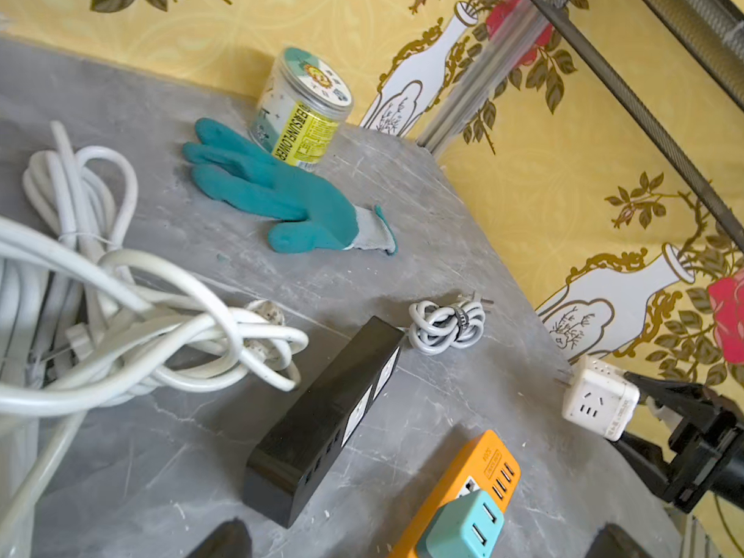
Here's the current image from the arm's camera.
To avoid the black power strip at [289, 463], the gripper should sidestep right.
As viewed by the camera, the gripper fingers sit, relative to the teal plug at [456, 542], on the left.
